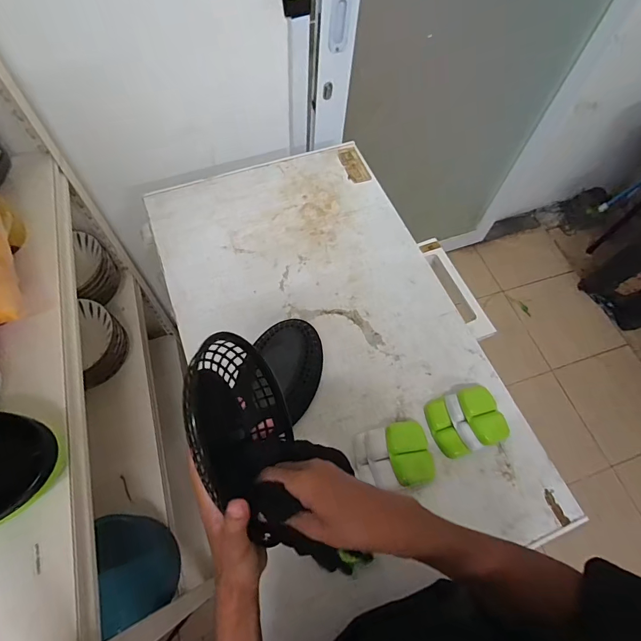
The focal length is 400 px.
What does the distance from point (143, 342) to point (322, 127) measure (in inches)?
29.24

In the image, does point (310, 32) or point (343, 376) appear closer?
point (343, 376)

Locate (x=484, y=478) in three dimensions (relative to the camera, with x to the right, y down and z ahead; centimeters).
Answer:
(26.7, 25.7, 64.3)

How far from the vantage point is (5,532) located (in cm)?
49.8

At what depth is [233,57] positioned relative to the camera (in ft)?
2.86

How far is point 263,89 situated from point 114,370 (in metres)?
0.76

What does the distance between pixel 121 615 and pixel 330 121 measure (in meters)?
1.12

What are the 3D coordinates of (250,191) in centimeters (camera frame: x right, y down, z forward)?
(-15.5, -28.5, 87.2)

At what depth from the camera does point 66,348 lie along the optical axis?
62.1cm

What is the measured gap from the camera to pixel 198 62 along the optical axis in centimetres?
87.5

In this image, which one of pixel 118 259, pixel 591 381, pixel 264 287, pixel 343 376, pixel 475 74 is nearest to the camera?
pixel 343 376

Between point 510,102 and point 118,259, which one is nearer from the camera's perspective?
point 118,259

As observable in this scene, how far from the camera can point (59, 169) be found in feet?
2.60

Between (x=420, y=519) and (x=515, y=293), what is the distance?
161.3cm

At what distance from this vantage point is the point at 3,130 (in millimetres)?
788

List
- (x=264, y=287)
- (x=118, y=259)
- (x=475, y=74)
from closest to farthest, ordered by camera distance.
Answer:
1. (x=264, y=287)
2. (x=118, y=259)
3. (x=475, y=74)

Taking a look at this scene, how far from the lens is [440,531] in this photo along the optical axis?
370 millimetres

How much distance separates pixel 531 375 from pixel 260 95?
1490 millimetres

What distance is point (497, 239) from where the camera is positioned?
1886mm

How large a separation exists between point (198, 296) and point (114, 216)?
0.48 metres

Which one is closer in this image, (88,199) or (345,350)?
(345,350)

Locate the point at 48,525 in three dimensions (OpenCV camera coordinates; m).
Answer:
(-0.347, 0.262, 0.504)

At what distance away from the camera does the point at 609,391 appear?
1.59 m
